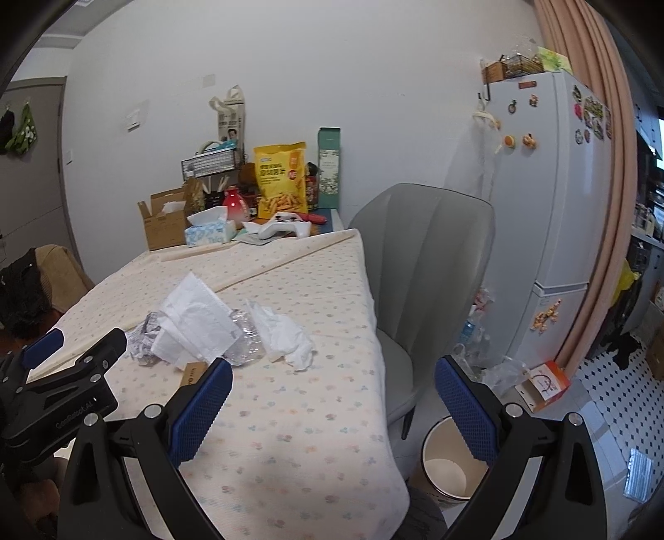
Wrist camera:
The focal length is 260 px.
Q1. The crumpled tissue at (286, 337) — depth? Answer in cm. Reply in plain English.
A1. The depth of the crumpled tissue at (286, 337) is 30.3 centimeters.

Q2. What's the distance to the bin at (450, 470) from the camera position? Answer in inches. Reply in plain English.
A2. The distance between the lens and the bin at (450, 470) is 22.2 inches.

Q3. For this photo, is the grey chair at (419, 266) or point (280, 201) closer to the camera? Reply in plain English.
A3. The grey chair at (419, 266) and point (280, 201) differ in depth, and the closer of them is the grey chair at (419, 266).

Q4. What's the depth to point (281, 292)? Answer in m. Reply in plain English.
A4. Point (281, 292) has a depth from the camera of 0.451 meters.

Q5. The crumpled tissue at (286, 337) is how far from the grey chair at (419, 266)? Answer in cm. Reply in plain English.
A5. distance from the grey chair at (419, 266) to the crumpled tissue at (286, 337) is roughly 49.1 centimeters

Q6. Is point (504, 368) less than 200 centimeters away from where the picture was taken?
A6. yep

